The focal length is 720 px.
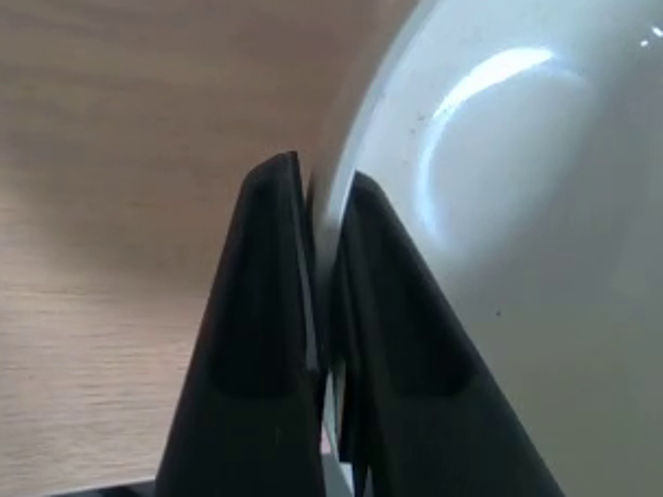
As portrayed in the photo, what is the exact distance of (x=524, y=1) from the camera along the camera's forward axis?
0.472ft

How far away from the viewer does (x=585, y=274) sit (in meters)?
0.178

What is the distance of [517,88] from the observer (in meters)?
0.161

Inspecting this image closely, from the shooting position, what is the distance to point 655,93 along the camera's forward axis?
0.559ft

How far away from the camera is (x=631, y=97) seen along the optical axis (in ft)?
0.557

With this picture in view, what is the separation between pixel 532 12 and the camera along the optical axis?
0.148 metres

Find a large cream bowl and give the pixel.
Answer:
(655, 209)
